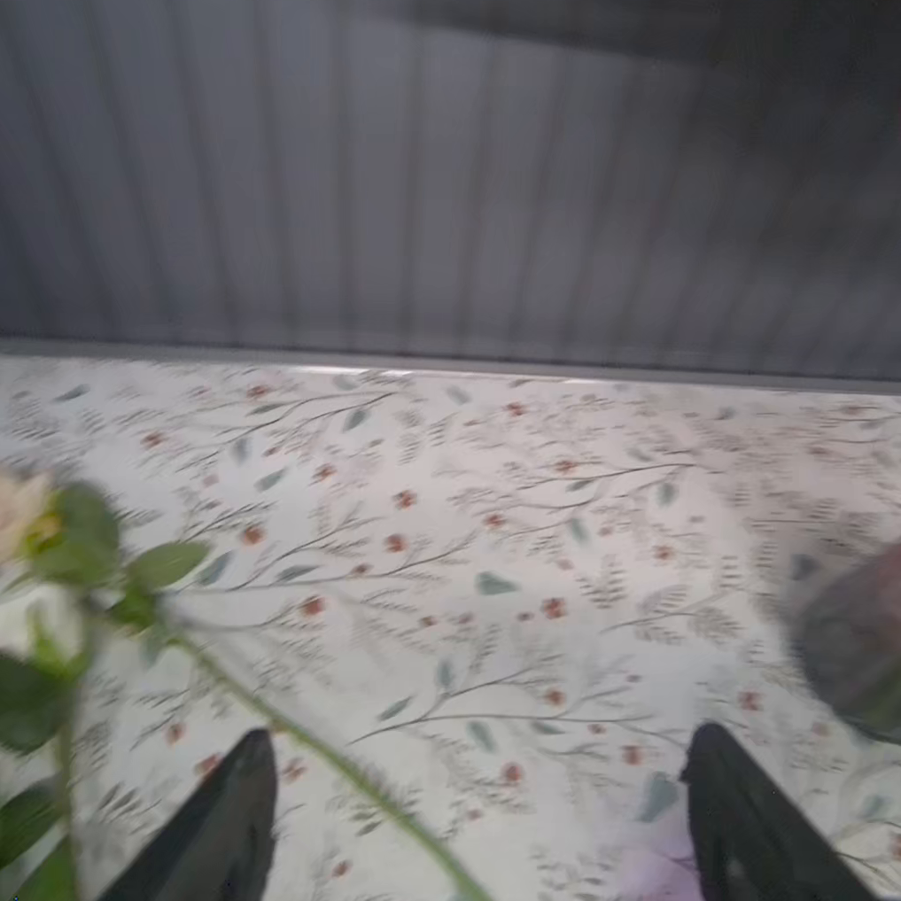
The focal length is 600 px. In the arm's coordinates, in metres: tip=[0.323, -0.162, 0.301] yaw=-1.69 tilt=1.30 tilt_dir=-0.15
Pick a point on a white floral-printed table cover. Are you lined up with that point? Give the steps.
White floral-printed table cover: pixel (507, 568)
Going straight down, the gripper lands: below the picture
Error right in the picture ≈ 0.059 m
Error up in the picture ≈ 0.229 m
Picture right, in the arm's axes = (cos(yaw), sin(yaw)) = (cos(-1.69), sin(-1.69)) = (-0.119, -0.993)
Picture up, in the arm's axes = (-sin(yaw), cos(yaw)) = (0.993, -0.119)
Move = error right × picture right + error up × picture up = 0.059 × (-0.119, -0.993) + 0.229 × (0.993, -0.119) = (0.220, -0.086) m
New position = tip + move = (0.323, -0.162) + (0.220, -0.086) = (0.543, -0.248) m
Distance to move = √(0.220² + (-0.086)²) = 0.236 m
Lined up (within 0.02 m)? 0.236 ≥ 0.02, so no
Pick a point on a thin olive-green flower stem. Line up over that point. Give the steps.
Thin olive-green flower stem: pixel (182, 642)
Going straight down, the gripper lands: below the picture
Error right in the picture ≈ -0.156 m
Error up in the picture ≈ 0.161 m
Picture right, in the arm's axes = (cos(yaw), sin(yaw)) = (cos(-1.69), sin(-1.69)) = (-0.119, -0.993)
Picture up, in the arm's axes = (-sin(yaw), cos(yaw)) = (0.993, -0.119)
Move = error right × picture right + error up × picture up = -0.156 × (-0.119, -0.993) + 0.161 × (0.993, -0.119) = (0.178, 0.136) m
New position = tip + move = (0.323, -0.162) + (0.178, 0.136) = (0.501, -0.026) m
Distance to move = √(0.178² + 0.136²) = 0.224 m
Lined up to begin with (within 0.02 m)? 0.224 ≥ 0.02, so no
